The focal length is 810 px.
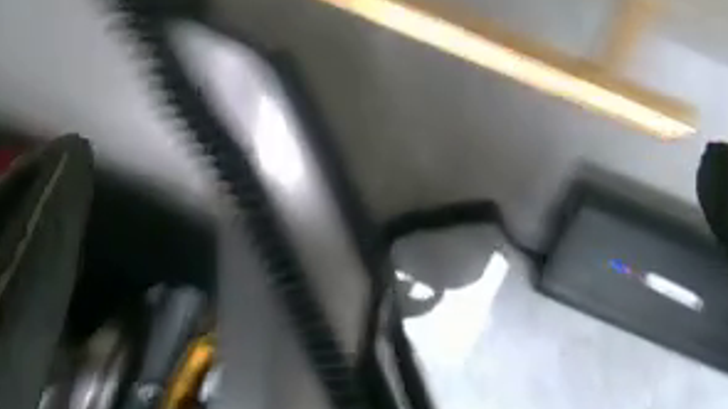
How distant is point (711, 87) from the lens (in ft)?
2.21

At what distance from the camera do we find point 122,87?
48.8 cm

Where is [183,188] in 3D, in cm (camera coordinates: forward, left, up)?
(50.4, 11.4, 1.0)

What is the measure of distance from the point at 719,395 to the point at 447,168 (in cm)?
33.6

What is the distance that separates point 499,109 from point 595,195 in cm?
11.6

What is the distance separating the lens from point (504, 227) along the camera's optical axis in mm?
764

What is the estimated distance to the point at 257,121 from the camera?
1.511ft

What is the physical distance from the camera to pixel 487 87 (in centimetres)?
71.6

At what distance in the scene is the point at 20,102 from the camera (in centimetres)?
50.8

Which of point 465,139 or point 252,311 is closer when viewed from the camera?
point 252,311

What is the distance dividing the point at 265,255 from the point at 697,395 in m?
0.51

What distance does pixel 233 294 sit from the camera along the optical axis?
0.49m

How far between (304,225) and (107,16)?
0.17m

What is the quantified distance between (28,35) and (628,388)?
0.62m

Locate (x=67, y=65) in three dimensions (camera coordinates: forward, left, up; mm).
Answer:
(491, 184, 87)

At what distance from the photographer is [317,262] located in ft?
1.57

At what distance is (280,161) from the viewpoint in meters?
0.47

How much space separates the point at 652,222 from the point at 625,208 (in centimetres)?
2.7

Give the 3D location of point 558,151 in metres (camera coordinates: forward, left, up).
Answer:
(0.735, -0.175, 0.049)
